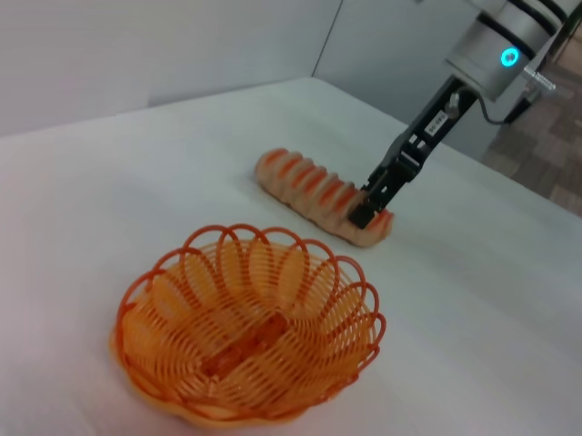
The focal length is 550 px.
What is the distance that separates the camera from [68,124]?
0.509m

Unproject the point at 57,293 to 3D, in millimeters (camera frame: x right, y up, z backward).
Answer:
(-138, -44, -339)

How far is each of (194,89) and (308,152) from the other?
152 mm

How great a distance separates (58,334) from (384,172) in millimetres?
279

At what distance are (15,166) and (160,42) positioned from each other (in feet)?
0.656

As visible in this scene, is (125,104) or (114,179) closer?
(114,179)

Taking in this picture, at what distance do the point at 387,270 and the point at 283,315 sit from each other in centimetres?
15.2

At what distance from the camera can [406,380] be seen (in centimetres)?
38.1

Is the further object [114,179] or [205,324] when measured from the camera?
[114,179]

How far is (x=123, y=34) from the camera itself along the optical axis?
0.503m

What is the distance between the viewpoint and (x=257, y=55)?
28.42 inches

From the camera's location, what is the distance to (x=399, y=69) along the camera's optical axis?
86.2cm

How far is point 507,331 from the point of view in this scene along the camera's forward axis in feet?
1.556

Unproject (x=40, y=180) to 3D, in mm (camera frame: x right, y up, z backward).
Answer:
(-187, 31, -428)

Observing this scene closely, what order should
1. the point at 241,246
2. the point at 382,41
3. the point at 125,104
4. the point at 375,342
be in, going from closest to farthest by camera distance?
1. the point at 375,342
2. the point at 241,246
3. the point at 125,104
4. the point at 382,41

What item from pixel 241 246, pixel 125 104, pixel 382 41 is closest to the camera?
pixel 241 246

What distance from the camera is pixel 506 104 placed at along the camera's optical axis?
2.953ft

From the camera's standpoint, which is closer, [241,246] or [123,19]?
[241,246]

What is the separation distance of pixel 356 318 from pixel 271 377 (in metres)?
0.073

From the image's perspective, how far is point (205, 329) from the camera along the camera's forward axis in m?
0.340

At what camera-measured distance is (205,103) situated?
661 millimetres

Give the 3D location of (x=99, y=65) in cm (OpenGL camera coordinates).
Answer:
(-16.6, 13.9, -50.2)

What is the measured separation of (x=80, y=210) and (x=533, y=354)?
0.377 m
